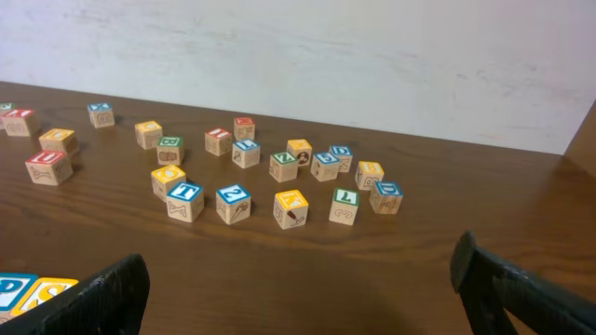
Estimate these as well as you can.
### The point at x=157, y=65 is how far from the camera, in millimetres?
574

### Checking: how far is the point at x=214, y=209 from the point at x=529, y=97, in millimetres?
604

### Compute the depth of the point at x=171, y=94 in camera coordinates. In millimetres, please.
602

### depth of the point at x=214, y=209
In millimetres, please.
357

